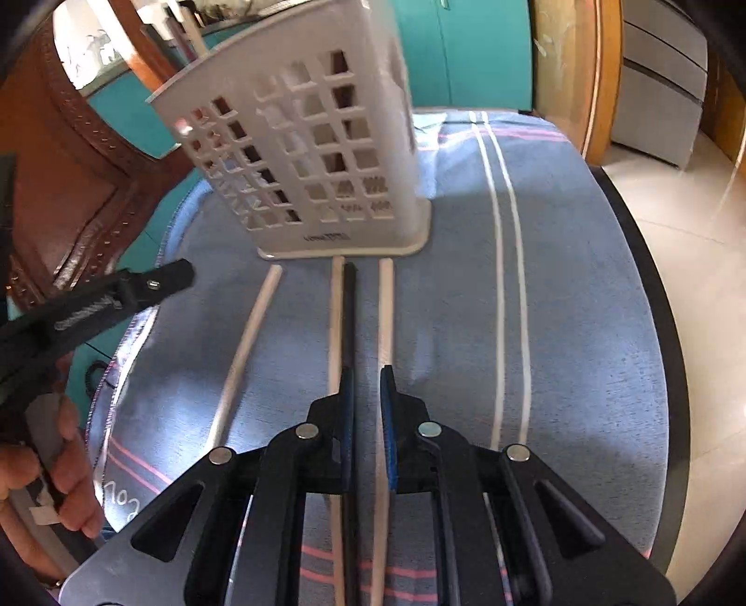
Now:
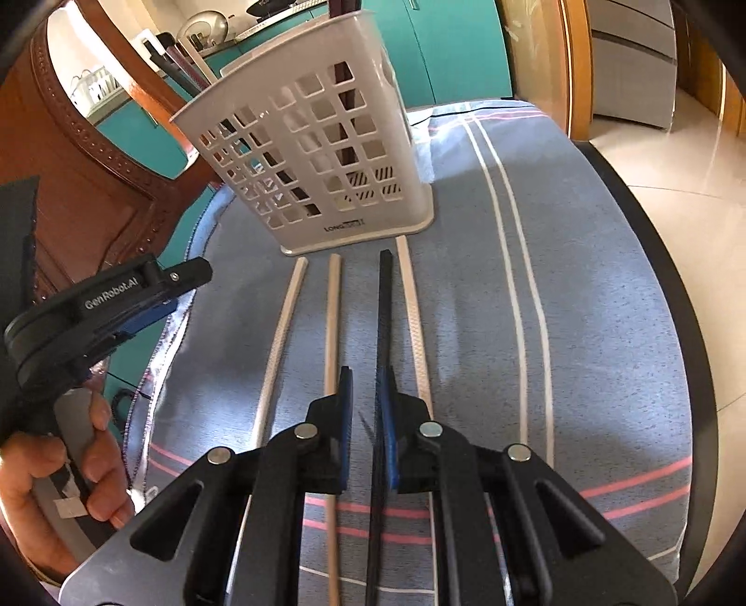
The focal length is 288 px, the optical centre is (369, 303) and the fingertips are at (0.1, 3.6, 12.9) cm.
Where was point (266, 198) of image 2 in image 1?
[243, 197]
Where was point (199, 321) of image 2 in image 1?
[168, 316]
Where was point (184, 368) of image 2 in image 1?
[147, 365]
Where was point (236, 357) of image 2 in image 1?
[200, 358]
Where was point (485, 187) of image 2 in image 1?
[490, 213]
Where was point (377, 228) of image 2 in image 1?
[362, 245]
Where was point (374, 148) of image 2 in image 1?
[366, 157]
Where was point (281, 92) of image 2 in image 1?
[266, 80]
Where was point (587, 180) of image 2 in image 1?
[597, 208]
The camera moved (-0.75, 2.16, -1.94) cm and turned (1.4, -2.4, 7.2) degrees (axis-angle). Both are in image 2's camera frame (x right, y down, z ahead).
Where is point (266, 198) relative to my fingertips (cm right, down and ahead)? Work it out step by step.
Same point in image 1: (243, 197)
Lens distortion: large, but it has little effect on this depth
Without the rotation = (243, 197) rotated by (-1.4, 2.4, -7.2) degrees = (247, 222)
Parallax in y = 222 - 198 = 24 px
Pixels from centre = 222 - 303 = -81 px
Depth = (focal length * move down - pixels from centre * move ahead) / parallax = (288 * 2.16 - (-81) * (-1.94)) / 24 = (622.08 - 157.14) / 24 = 464.94 / 24 = 19.4 cm
Right of the camera ~ -7.7 cm
Down from the camera ~ -7.8 cm
Offset = (right, down, depth) - fingertips = (-7.7, -7.8, 19.4) - (0.1, 3.6, 12.9) = (-7.8, -11.4, 6.5) cm
Would closing now pinch that exact spot? no
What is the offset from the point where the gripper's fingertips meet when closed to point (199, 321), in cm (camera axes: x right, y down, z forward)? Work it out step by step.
Same point in image 1: (168, 316)
Lens distortion: too large to triangulate
Estimated depth ~ 23.0 cm
Right of the camera ~ -15.5 cm
Down from the camera ~ 1.7 cm
Offset = (right, down, depth) - fingertips = (-15.5, 1.7, 23.0) - (0.1, 3.6, 12.9) = (-15.6, -1.9, 10.1) cm
Would closing now pinch that exact spot? no
